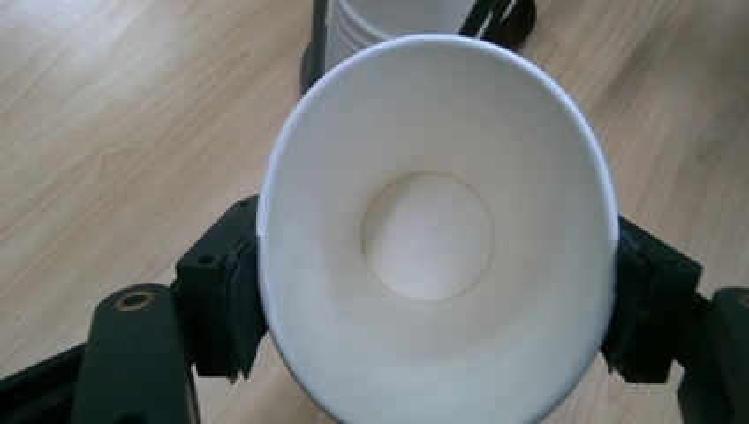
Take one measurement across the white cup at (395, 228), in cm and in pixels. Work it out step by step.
Physical span ~ 7.3 cm
Edges: (258, 228), (617, 228)
Span in the image = 617 - 258 = 359 px
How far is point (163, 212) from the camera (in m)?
0.196
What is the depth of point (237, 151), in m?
0.215
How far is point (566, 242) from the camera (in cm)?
8.8
